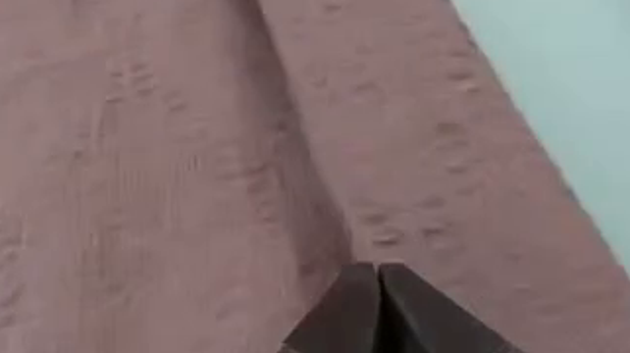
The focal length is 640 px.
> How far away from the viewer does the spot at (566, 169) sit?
15.6 centimeters
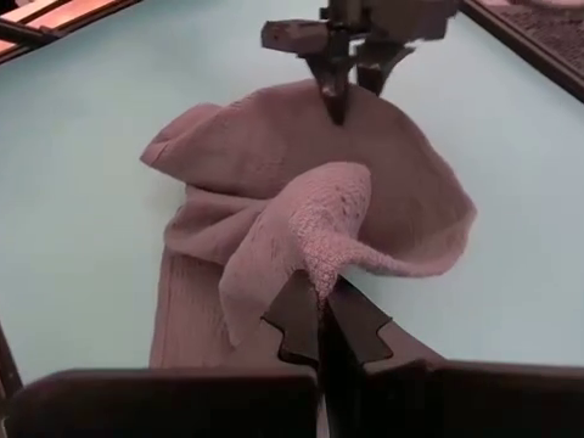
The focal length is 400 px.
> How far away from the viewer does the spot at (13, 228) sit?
46.4 centimeters
